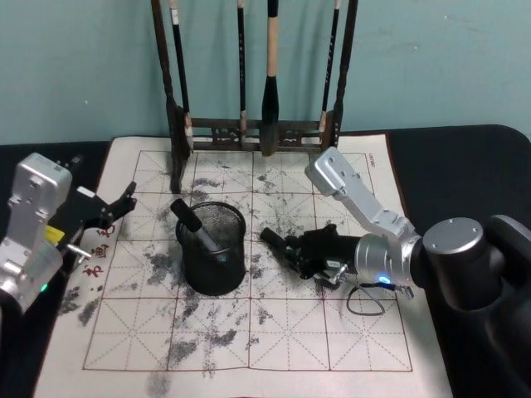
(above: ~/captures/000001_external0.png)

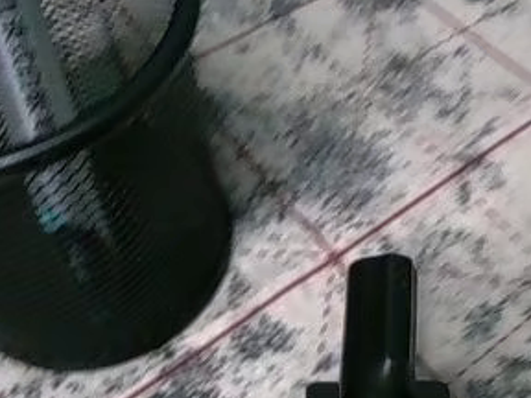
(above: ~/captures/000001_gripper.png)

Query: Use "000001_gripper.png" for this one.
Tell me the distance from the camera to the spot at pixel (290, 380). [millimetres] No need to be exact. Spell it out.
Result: Two hundred one millimetres.
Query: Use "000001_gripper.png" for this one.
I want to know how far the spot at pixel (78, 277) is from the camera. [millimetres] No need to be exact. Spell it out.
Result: One hundred sixty-nine millimetres.
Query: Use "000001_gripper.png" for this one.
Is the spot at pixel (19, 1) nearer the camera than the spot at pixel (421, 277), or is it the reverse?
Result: The spot at pixel (19, 1).
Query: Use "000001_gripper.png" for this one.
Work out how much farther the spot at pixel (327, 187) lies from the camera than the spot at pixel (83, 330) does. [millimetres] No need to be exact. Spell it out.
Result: Forty-five millimetres.
